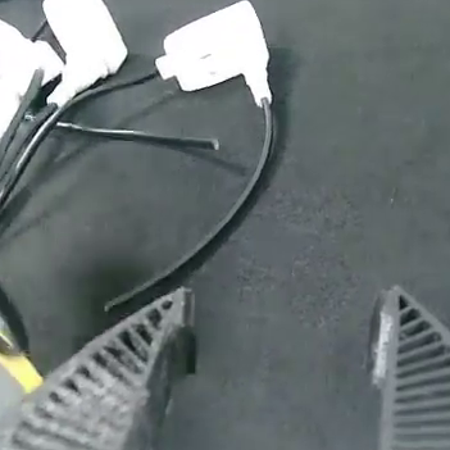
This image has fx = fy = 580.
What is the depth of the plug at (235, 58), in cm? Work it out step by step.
True size ≈ 4.9 cm
Opposite edges: (178, 83), (267, 46)
Apparent size = √((267 − 178)² + (83 − 46)²) = 96 px
Depth = focal length × true size / apparent size = 580 × 4.9 / 96 = 29.6 cm
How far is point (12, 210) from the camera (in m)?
0.286
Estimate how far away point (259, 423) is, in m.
0.191
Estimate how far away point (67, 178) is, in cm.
28.7
